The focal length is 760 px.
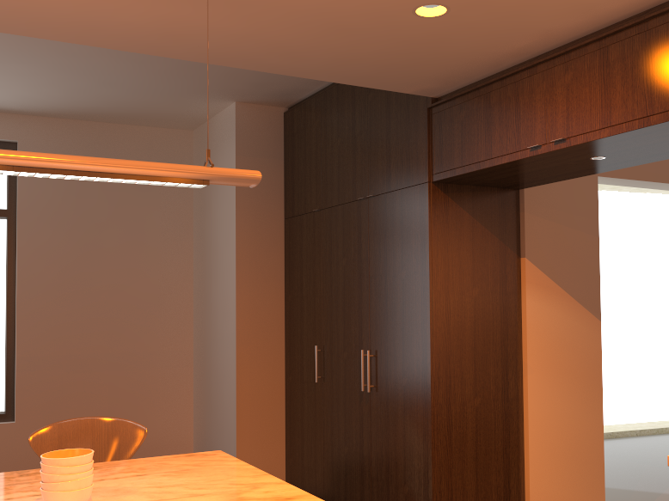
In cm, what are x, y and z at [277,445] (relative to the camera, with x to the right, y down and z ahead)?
(-43, 147, 570)

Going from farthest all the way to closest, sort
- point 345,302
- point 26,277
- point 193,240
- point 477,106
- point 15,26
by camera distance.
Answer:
point 193,240 → point 26,277 → point 345,302 → point 477,106 → point 15,26

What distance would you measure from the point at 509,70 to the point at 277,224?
103 inches

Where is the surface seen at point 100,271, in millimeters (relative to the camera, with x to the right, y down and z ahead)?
(-1912, 170, 6255)

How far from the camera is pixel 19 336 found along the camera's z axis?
5.96 metres

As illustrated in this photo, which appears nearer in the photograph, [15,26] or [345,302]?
[15,26]

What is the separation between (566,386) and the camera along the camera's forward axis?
176 inches

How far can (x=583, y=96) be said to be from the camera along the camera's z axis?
3.19 meters

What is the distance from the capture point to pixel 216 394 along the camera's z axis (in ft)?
19.6

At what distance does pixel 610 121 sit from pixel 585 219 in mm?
1660

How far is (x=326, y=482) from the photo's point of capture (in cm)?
512

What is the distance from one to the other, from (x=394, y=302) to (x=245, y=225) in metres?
1.71

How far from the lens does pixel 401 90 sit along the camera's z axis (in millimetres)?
4024

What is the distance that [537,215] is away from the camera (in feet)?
14.6

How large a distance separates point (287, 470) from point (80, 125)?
10.6 feet

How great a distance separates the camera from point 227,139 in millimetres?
5879

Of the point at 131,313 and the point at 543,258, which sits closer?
the point at 543,258

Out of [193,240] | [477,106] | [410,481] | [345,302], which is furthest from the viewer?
[193,240]

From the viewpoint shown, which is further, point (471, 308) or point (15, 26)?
point (471, 308)

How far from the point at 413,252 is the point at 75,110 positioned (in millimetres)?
3181

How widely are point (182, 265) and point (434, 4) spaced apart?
4.16 meters

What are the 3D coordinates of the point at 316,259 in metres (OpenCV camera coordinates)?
(-0.13, 0.07, 5.35)

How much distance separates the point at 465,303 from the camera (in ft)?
13.8
